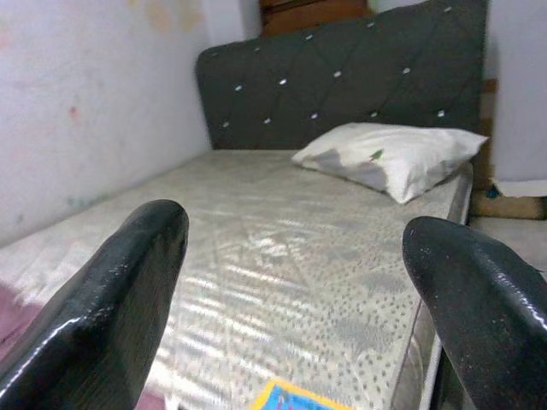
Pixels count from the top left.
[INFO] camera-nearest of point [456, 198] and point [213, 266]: Point [213, 266].
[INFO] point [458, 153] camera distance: 43 inches.
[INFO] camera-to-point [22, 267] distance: 40 inches.
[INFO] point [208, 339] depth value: 25 inches.
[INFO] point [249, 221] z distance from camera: 43 inches.
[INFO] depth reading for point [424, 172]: 41 inches.
